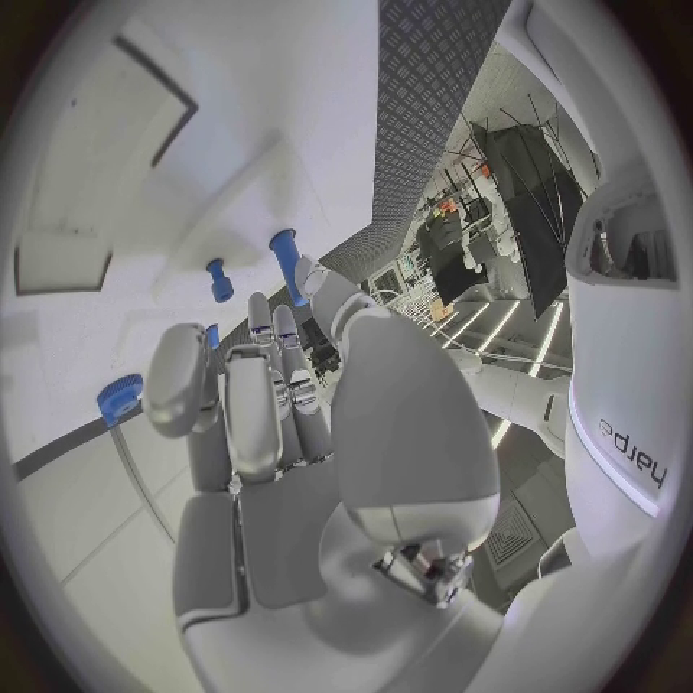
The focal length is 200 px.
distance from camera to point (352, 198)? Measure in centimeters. 15.0
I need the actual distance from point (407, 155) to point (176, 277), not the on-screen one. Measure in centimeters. 18.8
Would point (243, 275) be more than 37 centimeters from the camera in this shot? No
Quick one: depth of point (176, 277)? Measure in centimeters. 9.2
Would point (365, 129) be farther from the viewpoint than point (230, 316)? No
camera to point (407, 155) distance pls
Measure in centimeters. 12.8
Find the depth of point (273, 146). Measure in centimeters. 6.7
